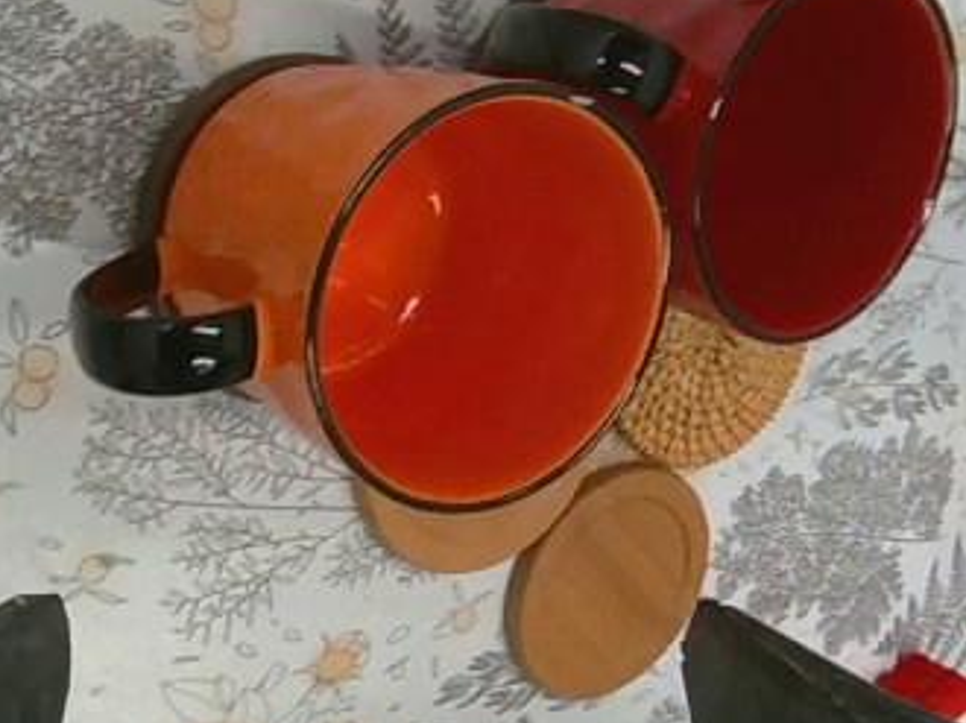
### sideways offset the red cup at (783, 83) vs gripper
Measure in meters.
0.109 to the right

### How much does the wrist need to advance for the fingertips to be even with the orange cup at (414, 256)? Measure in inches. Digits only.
6.4

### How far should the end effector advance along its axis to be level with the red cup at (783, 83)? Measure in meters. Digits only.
0.204

